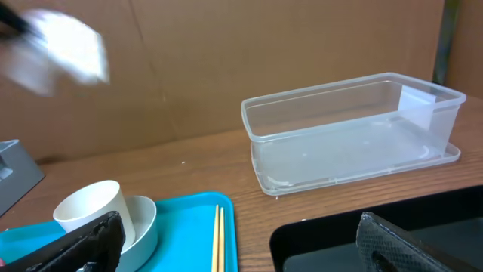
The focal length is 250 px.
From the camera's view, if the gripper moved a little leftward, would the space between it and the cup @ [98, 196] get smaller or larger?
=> Smaller
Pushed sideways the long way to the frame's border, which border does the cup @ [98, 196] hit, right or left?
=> Right
